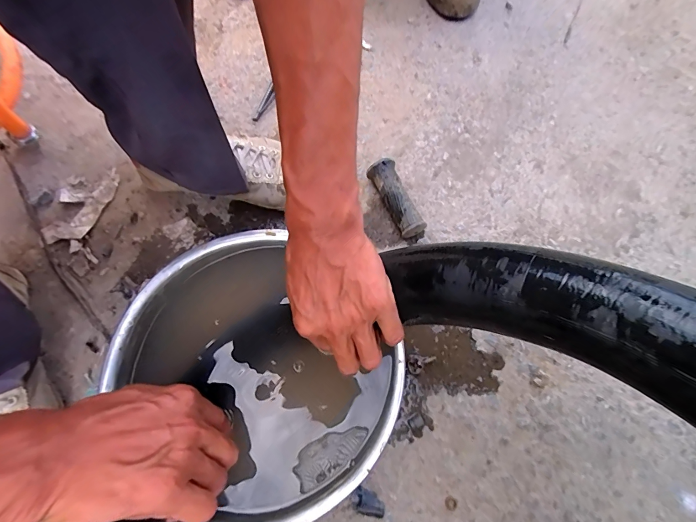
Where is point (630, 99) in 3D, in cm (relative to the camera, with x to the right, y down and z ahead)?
(48.7, -27.8, 57.9)

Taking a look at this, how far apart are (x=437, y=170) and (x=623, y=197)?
283 mm

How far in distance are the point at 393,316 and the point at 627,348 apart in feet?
0.520

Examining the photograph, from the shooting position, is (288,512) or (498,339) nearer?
(288,512)

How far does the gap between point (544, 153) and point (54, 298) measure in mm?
724

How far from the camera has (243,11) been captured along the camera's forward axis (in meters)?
0.635

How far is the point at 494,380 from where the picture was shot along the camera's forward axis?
435 millimetres

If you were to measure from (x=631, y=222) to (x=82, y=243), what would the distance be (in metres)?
0.762

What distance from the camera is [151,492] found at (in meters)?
0.248

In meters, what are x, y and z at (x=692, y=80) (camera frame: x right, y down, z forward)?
(0.610, -0.321, 0.592)

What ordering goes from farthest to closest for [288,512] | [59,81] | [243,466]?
[59,81] > [243,466] > [288,512]

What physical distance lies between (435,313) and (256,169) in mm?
305

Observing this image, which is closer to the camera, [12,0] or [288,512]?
[12,0]

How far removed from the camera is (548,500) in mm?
395

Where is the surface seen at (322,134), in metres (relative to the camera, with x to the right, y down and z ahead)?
(-0.018, -0.093, 0.254)

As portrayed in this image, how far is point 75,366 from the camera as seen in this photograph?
0.445m

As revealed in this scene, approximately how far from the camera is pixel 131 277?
485 mm

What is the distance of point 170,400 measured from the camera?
0.290m

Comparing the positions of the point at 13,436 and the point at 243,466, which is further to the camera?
the point at 243,466

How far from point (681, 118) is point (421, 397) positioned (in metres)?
0.634

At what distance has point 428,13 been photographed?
63.5 centimetres

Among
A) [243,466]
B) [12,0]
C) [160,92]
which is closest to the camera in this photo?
[12,0]

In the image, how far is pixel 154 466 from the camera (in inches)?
10.11
